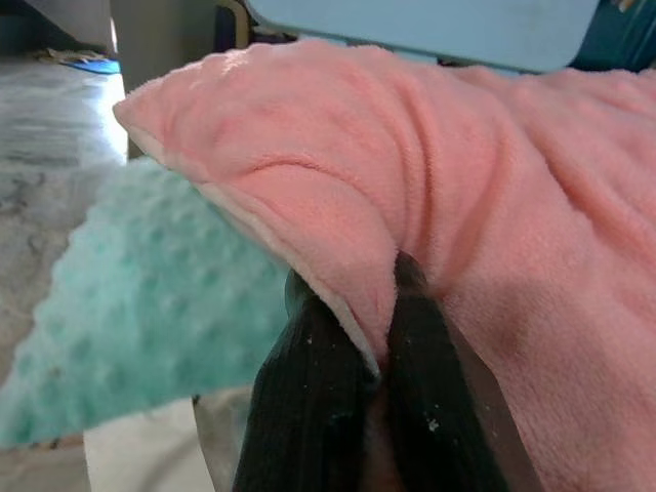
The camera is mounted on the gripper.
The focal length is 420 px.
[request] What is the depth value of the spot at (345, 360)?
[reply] Looks like 6.3 cm.
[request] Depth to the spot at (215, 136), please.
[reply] Its depth is about 10.2 cm.
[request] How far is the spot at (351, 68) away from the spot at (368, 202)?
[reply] They're about 5.5 cm apart.
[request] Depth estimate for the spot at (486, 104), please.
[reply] I'd estimate 13.0 cm.
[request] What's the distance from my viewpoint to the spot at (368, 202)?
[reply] 8.2 cm.
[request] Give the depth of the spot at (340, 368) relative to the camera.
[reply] The camera is 6.2 cm from the spot at (340, 368).
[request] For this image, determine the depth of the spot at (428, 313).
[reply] The spot at (428, 313) sits about 6.8 cm away.
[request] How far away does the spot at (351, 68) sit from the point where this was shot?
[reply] 11.8 cm from the camera.
